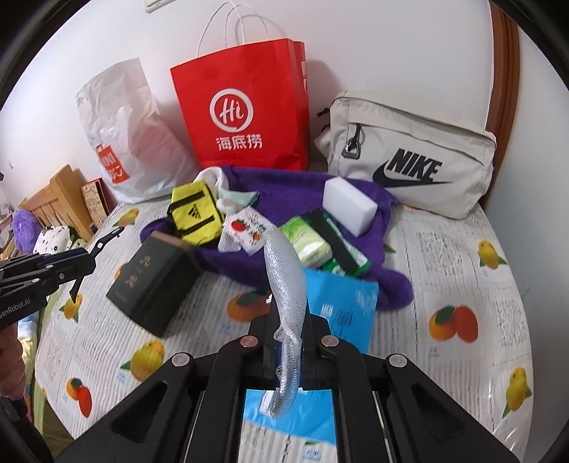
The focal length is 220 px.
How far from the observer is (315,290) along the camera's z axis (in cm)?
19.6

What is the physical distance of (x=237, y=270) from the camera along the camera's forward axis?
0.263 metres

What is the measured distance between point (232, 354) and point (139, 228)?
423 mm

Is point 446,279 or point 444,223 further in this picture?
point 444,223

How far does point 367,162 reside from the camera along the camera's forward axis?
329 mm

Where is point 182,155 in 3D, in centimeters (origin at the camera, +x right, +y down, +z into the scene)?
(-23.1, -18.8, 40.9)

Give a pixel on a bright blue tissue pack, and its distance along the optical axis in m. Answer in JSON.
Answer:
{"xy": [343, 302], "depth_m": 0.184}

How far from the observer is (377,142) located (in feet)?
1.015

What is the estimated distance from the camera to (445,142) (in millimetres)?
267

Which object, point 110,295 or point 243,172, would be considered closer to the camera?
point 110,295

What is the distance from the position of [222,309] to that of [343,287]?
15.1 centimetres

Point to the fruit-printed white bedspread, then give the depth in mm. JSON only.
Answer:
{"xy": [462, 270], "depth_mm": 250}

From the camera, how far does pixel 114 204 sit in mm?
678

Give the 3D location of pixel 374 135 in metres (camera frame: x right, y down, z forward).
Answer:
(0.140, -0.175, 0.308)

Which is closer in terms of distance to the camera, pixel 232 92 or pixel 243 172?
pixel 232 92

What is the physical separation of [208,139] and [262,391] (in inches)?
16.56

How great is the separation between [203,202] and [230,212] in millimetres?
49

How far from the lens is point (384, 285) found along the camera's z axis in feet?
0.748

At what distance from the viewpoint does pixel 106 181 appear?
386 millimetres
